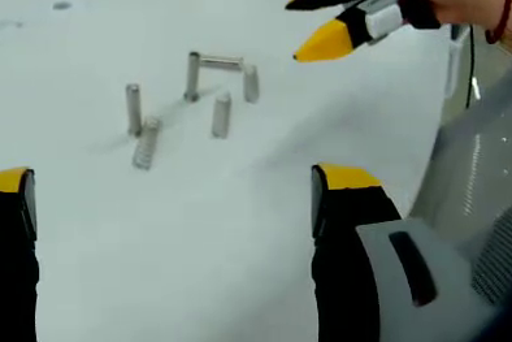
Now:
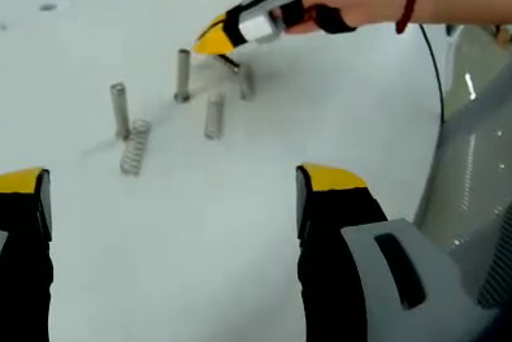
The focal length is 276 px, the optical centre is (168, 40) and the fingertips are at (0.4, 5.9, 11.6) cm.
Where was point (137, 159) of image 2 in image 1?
[148, 156]
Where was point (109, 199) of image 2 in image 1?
[121, 193]
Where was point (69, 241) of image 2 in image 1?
[79, 234]
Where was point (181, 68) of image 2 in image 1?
[191, 69]
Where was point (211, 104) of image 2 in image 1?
[218, 104]
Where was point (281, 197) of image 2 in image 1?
[289, 195]
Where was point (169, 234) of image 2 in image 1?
[177, 226]
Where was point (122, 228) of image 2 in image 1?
[132, 220]
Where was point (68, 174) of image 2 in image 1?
[79, 170]
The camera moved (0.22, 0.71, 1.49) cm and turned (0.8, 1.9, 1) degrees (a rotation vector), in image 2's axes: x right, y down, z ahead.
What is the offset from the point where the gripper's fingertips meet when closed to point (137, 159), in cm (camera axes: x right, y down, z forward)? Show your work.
Same point in image 1: (148, 156)
Lens distortion: small
Corrected for the turn = (148, 156) rotated by (-0.8, -1.9, -1) degrees = (141, 161)
Disparity in x = 141 - 137 = 4 px, too small to triangulate
Depth by eye ≈ 21.3 cm
Right of the camera ≈ -2.6 cm
Down from the camera ≈ 9.9 cm
Offset = (right, down, depth) - fingertips = (-2.6, 9.9, 21.3) - (0.4, 5.9, 11.6) = (-3.0, 4.0, 9.7) cm
Would the fingertips close on that exact spot? no
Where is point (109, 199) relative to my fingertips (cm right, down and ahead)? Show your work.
Same point in image 1: (121, 193)
Lens distortion: too large to triangulate
Depth by eye ≈ 18.0 cm
Right of the camera ≈ -4.4 cm
Down from the camera ≈ 12.0 cm
Offset = (right, down, depth) - fingertips = (-4.4, 12.0, 18.0) - (0.4, 5.9, 11.6) = (-4.8, 6.1, 6.4) cm
Would the fingertips close on that exact spot? no
